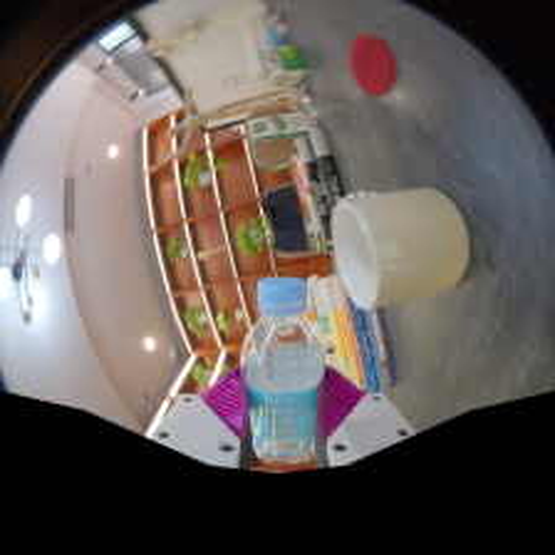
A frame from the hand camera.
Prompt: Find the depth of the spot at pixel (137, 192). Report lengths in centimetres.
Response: 218.4 cm.

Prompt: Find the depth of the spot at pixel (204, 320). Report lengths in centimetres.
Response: 254.5 cm.

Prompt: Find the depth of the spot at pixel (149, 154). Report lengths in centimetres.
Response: 218.8 cm.

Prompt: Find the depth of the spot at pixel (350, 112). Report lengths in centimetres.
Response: 21.6 cm.

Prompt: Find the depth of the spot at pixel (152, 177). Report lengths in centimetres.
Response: 224.5 cm.

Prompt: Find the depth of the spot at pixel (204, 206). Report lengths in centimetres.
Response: 237.2 cm.

